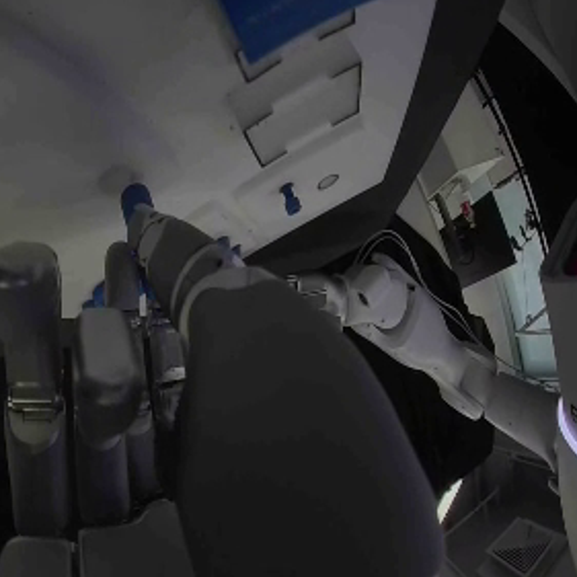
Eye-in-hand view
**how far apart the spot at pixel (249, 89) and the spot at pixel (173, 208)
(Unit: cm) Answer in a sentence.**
Going straight from the spot at pixel (249, 89) to the spot at pixel (173, 208) covers 10.3 centimeters.

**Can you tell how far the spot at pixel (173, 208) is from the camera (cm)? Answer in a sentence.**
The spot at pixel (173, 208) sits 18.9 centimeters from the camera.

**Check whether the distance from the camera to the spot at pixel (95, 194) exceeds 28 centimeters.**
no

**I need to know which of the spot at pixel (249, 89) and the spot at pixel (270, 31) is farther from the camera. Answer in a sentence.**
Looking at the spot at pixel (249, 89) and the spot at pixel (270, 31), the one further back is the spot at pixel (249, 89).

